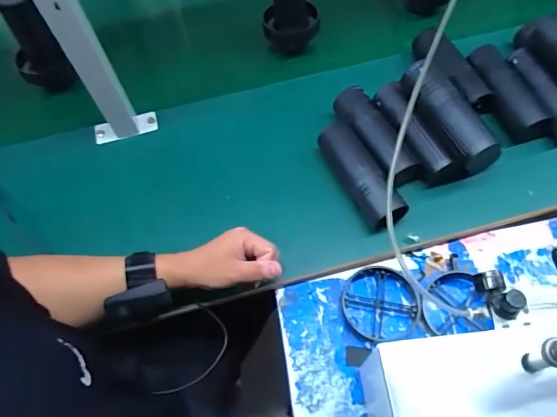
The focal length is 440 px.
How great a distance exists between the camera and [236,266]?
51.5 centimetres

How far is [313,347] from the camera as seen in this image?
560 millimetres

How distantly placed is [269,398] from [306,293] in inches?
28.03

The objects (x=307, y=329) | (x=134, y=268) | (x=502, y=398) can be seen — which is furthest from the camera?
(x=307, y=329)

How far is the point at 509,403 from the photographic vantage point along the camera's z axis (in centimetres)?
38.3

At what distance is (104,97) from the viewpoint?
0.62 meters

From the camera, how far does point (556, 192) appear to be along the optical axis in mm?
637

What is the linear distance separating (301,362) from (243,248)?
0.539 ft

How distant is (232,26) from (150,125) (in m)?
0.36

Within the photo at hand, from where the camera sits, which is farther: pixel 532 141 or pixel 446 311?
pixel 532 141

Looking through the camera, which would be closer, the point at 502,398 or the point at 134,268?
the point at 502,398

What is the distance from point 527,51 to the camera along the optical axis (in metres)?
0.69

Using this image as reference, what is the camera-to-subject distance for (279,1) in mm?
719

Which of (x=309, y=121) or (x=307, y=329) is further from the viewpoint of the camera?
(x=309, y=121)

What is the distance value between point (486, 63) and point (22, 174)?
0.76 m

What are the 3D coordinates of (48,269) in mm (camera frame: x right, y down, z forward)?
(-256, 68, 488)

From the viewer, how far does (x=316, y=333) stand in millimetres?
568

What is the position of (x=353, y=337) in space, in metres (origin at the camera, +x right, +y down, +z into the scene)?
(0.096, 0.166, 0.562)

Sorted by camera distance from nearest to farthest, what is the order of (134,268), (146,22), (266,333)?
1. (134,268)
2. (146,22)
3. (266,333)

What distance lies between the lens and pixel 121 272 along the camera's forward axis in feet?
1.68

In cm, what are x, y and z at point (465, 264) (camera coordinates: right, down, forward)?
(26.0, 7.9, 61.1)

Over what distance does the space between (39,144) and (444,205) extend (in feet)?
2.11

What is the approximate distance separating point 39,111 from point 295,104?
1.458 feet
